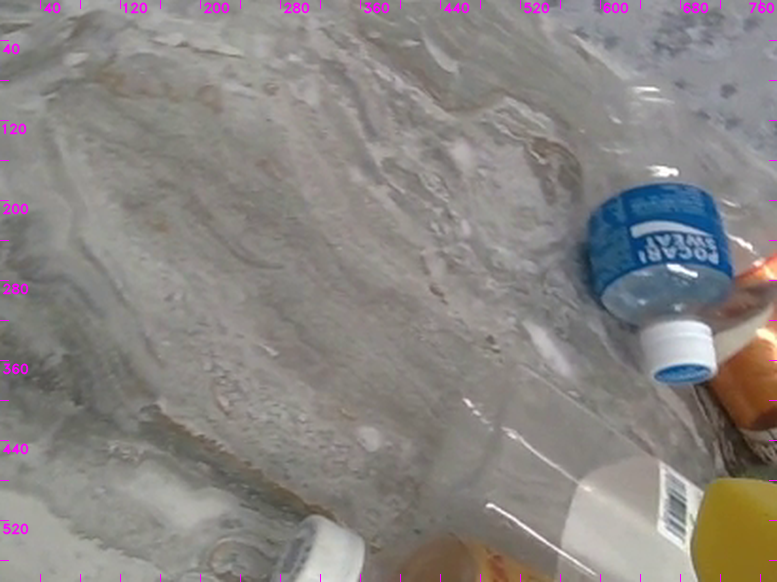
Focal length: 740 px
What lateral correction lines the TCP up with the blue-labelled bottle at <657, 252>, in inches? right 6.2
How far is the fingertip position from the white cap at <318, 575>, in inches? 5.4
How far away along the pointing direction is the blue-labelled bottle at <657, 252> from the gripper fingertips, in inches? 9.6
